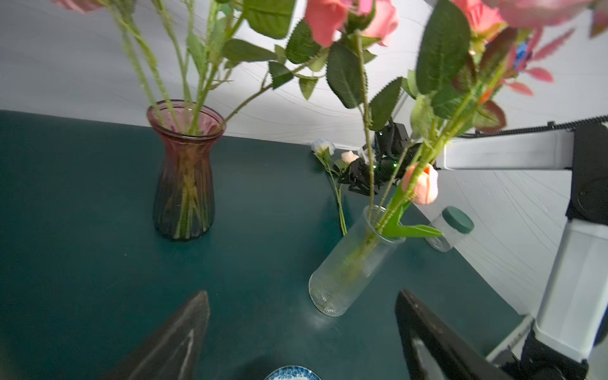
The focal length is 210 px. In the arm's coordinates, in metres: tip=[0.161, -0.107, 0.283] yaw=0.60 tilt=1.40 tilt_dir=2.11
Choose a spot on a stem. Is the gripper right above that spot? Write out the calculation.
Stem: pixel (357, 32)
Where the gripper would land: below the image
Gap right in the image ≈ 0.024 m
Gap up in the image ≈ 0.207 m
Image right, in the arm's axes = (cos(yaw), sin(yaw)) = (cos(0.60), sin(0.60)) = (0.825, 0.565)
Image up, in the arm's axes = (-sin(yaw), cos(yaw)) = (-0.565, 0.825)
Move = gap right × image right + gap up × image up = 0.024 × (0.825, 0.565) + 0.207 × (-0.565, 0.825) = (-0.097, 0.184) m
Goal = tip + move = (0.161, -0.107) + (-0.097, 0.184) = (0.064, 0.077) m
Length of the move = √((-0.097)² + 0.184²) = 0.208 m
Lined up (within 0.02 m)? 0.208 ≥ 0.02, so no
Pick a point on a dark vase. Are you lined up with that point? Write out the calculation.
Dark vase: pixel (184, 206)
Where the gripper would land: below the image
Gap right in the image ≈ -0.133 m
Gap up in the image ≈ 0.213 m
Image right, in the arm's axes = (cos(yaw), sin(yaw)) = (cos(0.60), sin(0.60)) = (0.825, 0.565)
Image up, in the arm's axes = (-sin(yaw), cos(yaw)) = (-0.565, 0.825)
Move = gap right × image right + gap up × image up = -0.133 × (0.825, 0.565) + 0.213 × (-0.565, 0.825) = (-0.230, 0.101) m
Goal = tip + move = (0.161, -0.107) + (-0.230, 0.101) = (-0.069, -0.006) m
Length of the move = √((-0.230)² + 0.101²) = 0.251 m
Lined up (within 0.02 m)? 0.251 ≥ 0.02, so no
